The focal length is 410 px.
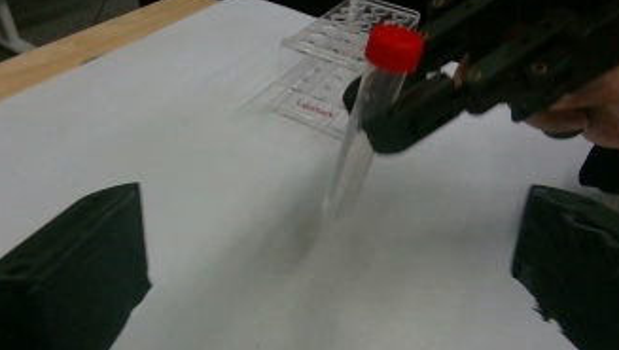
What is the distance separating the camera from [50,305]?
0.196 ft

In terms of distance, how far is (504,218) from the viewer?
0.335 m

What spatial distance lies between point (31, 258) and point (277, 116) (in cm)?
34.2

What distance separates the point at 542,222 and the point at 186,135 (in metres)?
0.318

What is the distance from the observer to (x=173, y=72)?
42.8cm

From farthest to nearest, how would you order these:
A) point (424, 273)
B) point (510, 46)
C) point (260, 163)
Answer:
point (260, 163) → point (424, 273) → point (510, 46)

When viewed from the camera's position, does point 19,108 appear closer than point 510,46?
No

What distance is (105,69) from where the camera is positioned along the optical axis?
16.36 inches

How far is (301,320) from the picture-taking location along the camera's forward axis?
0.794 ft

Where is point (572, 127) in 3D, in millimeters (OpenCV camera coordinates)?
(136, -24, 219)

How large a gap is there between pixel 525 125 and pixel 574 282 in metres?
0.419

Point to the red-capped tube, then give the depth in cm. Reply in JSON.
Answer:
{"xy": [358, 150], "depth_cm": 19.6}

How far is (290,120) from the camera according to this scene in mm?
394

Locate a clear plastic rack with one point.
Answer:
(320, 93)

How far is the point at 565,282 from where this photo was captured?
0.075 m

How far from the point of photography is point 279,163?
1.131 feet

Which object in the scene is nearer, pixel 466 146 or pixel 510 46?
pixel 510 46

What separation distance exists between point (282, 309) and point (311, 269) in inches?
1.40

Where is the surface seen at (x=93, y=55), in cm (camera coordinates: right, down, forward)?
(-25.1, -13.9, 46.7)
